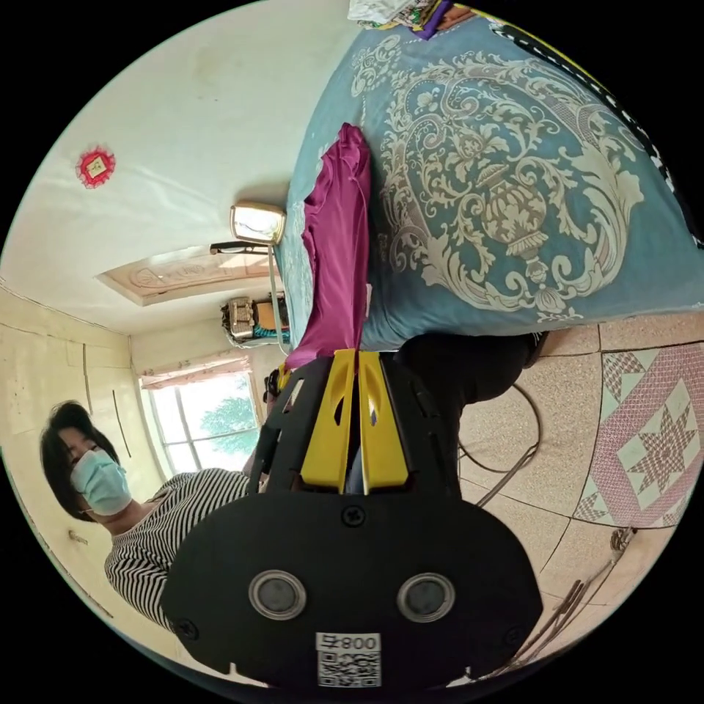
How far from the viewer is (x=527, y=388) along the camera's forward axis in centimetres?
75.7

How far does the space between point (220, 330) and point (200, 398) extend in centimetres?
172.9

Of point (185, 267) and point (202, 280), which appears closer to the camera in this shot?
point (185, 267)

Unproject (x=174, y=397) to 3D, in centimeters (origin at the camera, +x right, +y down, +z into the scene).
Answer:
(-437.4, 96.6, 375.7)

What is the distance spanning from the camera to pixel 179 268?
1.977m

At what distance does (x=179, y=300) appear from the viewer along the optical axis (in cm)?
263.6

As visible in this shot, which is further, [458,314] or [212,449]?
[212,449]

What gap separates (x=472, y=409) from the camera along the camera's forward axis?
1.081 m

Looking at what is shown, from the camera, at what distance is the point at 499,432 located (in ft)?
3.026

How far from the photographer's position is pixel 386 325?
495 millimetres

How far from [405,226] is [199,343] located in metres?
4.952

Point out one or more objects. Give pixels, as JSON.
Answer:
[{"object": "bedspread", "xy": [512, 183]}]

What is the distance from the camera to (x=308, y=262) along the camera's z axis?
3.543 ft

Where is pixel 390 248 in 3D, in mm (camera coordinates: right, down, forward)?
(79, -244, 421)

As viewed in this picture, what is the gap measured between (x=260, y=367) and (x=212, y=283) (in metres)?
2.190

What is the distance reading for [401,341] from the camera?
515mm

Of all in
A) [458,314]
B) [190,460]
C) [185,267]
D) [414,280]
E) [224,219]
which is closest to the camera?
[458,314]

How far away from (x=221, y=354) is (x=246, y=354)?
57.5cm
